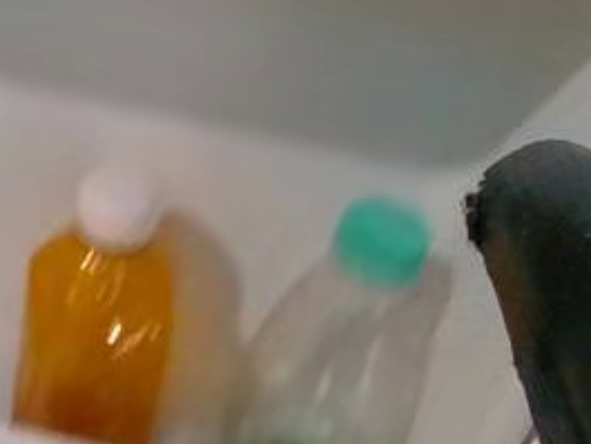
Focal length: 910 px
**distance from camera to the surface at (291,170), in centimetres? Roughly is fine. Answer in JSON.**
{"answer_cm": 31}

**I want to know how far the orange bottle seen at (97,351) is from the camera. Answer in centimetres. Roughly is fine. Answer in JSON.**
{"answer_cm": 32}

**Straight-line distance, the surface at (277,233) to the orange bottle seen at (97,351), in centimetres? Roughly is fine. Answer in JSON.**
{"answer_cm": 8}

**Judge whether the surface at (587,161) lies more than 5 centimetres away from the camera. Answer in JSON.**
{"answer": true}

